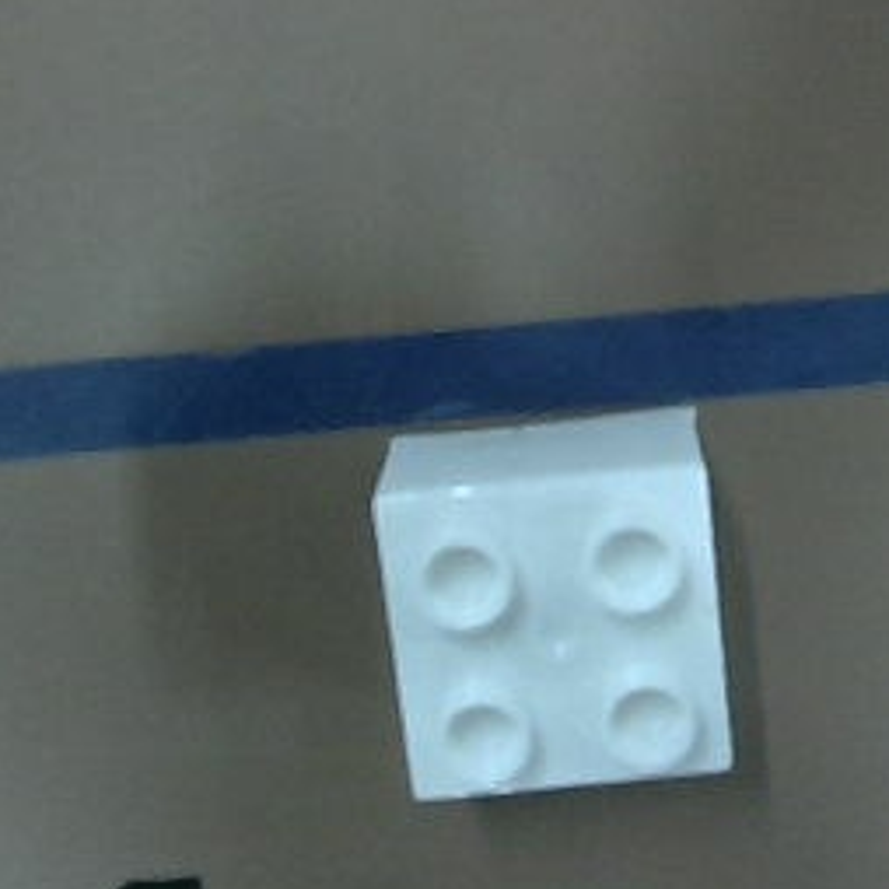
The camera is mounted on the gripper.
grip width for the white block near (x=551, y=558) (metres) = 0.032
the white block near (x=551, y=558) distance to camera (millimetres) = 156
